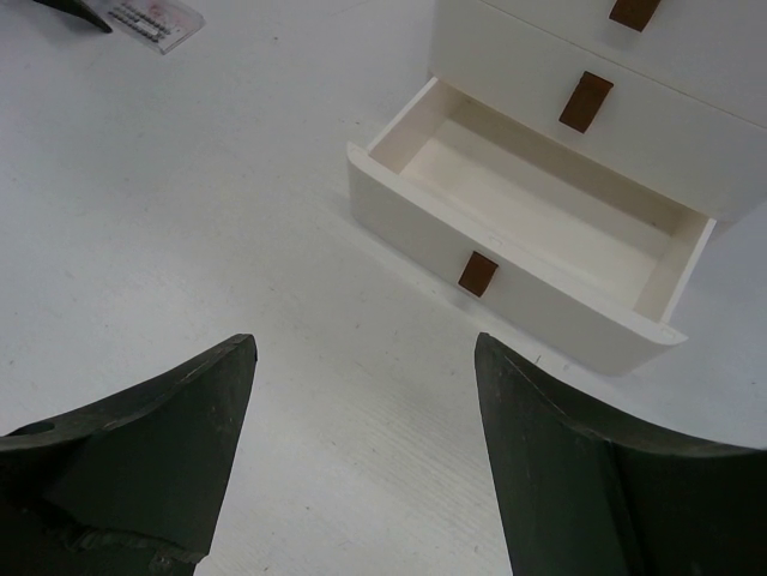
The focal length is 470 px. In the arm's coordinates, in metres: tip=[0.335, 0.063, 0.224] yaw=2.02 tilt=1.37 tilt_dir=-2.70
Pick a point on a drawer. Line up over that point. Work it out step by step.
Drawer: pixel (581, 255)
Spot straight below the gripper: (366, 452)
Gap right in the picture ≈ 0.180 m
Gap up in the picture ≈ 0.160 m
Picture right, in the arm's axes = (cos(yaw), sin(yaw)) = (cos(2.02), sin(2.02)) = (-0.434, 0.901)
Picture up, in the arm's axes = (-sin(yaw), cos(yaw)) = (-0.901, -0.434)
Move = gap right * picture right + gap up * picture up = 0.180 * (-0.434, 0.901) + 0.160 * (-0.901, -0.434) = (-0.222, 0.093) m
Goal = tip + move = (0.335, 0.063) + (-0.222, 0.093) = (0.113, 0.156) m
Length of the move = sqrt((-0.222)^2 + 0.093^2) = 0.241 m
Lined up before moving (within 0.02 m)? 0.241 >= 0.02, so no
